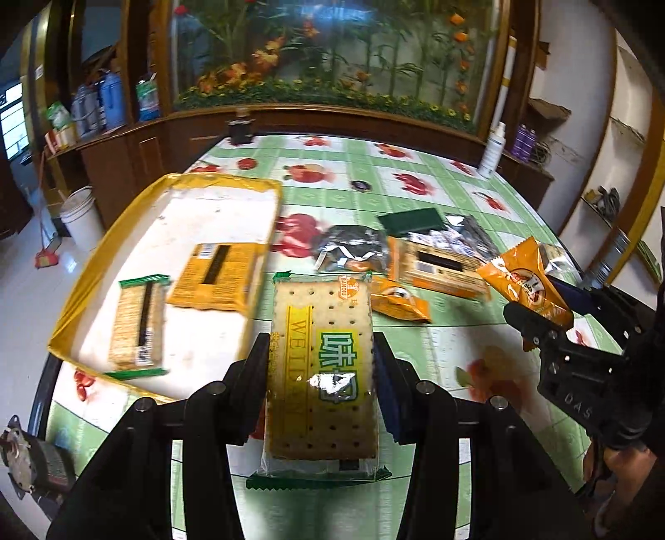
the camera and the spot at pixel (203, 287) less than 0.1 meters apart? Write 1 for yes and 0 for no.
0
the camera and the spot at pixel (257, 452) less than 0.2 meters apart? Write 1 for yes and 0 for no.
1
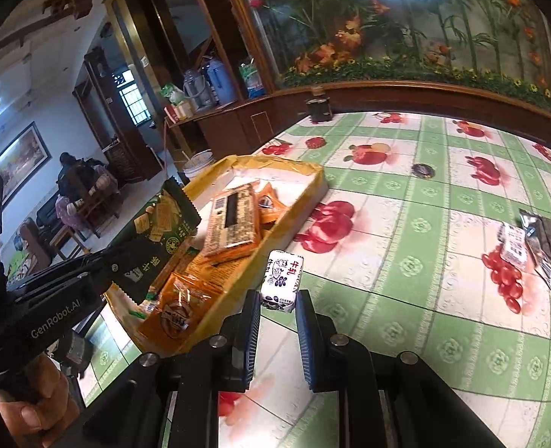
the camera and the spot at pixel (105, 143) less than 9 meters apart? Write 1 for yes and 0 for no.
1
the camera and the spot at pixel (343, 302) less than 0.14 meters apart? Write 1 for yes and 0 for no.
0
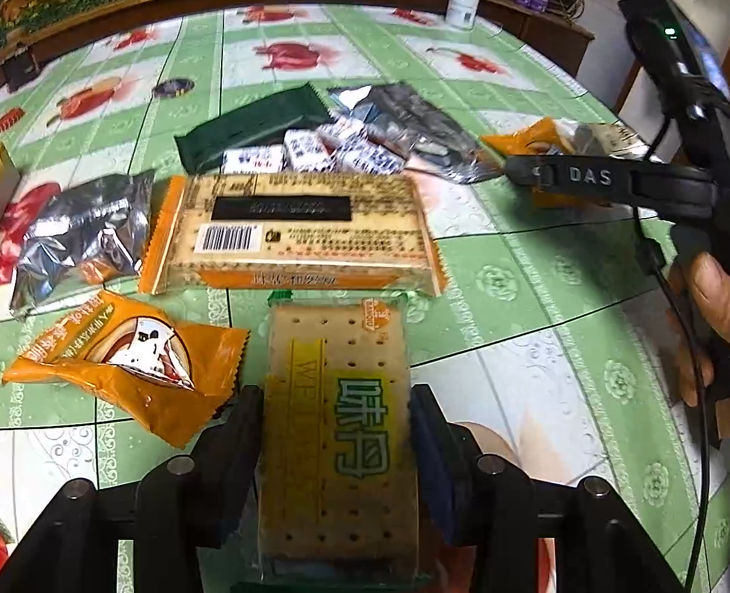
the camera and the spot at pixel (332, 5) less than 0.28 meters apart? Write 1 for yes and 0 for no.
0
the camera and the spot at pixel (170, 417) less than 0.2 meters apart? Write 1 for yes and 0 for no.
1
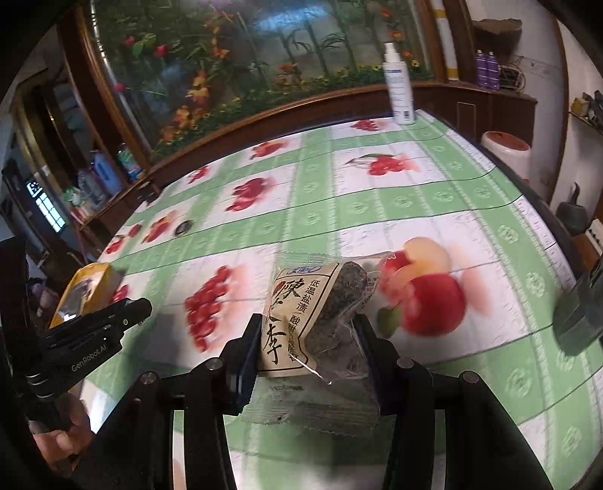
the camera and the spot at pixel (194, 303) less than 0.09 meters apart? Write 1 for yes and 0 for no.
0
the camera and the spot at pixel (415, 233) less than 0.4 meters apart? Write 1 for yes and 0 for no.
1
